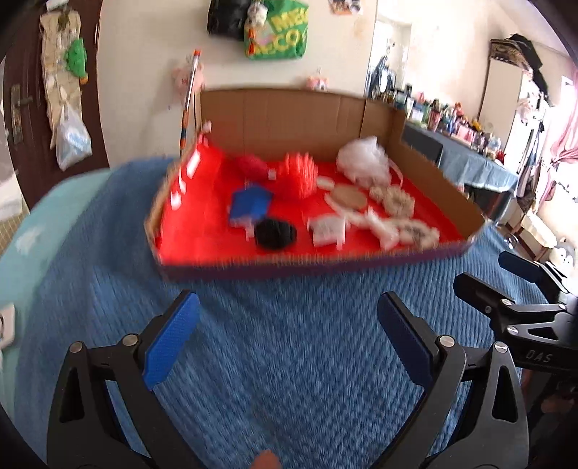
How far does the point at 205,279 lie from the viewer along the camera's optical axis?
173 mm

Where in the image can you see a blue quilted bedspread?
(289, 343)

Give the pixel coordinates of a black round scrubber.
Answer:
(275,233)

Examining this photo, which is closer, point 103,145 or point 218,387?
point 218,387

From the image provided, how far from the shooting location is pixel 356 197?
0.977 ft

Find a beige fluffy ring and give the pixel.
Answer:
[397,202]

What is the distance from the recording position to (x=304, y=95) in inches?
12.19

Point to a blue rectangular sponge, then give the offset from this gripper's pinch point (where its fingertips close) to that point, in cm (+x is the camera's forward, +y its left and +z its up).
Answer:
(251, 206), offset (11.4, 3.9, 6.1)

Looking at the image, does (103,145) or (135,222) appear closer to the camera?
(135,222)

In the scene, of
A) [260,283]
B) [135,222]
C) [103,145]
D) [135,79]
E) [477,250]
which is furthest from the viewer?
[103,145]

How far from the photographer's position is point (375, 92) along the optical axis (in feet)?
3.874

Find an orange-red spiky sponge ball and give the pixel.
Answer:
[300,173]

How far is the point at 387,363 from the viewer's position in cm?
13.8

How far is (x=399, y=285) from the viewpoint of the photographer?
0.646 feet

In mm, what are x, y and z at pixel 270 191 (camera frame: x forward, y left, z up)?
(288, 21, 50)

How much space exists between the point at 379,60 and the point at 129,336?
1619mm

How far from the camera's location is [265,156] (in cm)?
36.9

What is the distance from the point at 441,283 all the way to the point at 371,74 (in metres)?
1.426

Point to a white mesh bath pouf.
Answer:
(363, 159)

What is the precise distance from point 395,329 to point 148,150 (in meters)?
1.535

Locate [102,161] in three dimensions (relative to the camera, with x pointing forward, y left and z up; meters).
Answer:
(1.031, 1.204, 0.452)

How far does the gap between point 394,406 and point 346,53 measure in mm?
1505

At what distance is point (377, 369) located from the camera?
0.439 ft
